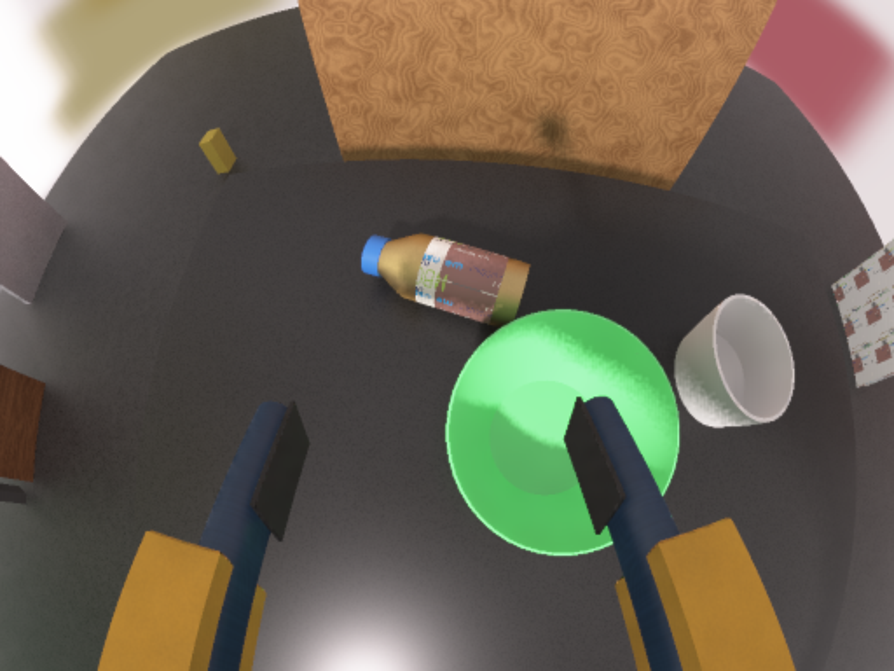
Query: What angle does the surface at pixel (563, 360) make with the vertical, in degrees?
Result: 34
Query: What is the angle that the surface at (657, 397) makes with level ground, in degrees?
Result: 77
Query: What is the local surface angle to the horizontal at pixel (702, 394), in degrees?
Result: 84
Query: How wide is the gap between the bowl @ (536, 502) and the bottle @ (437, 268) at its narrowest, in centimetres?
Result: 1.5
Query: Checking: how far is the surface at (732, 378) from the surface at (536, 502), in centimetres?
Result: 21.2
